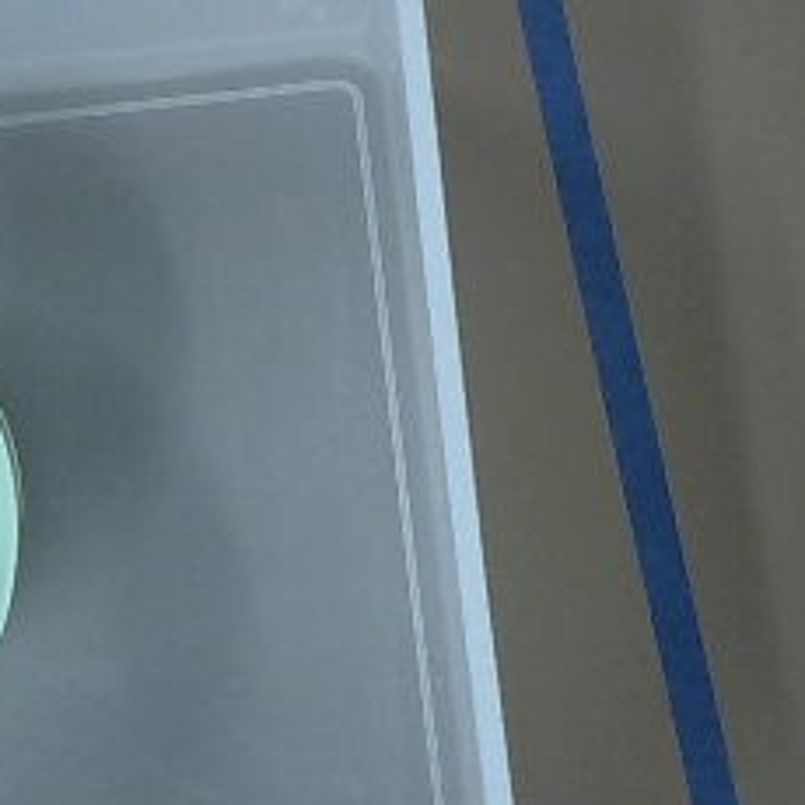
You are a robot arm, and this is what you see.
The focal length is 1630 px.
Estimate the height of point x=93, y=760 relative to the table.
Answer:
Its height is 0.0 centimeters.
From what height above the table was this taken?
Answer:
It's 35.7 centimeters up.
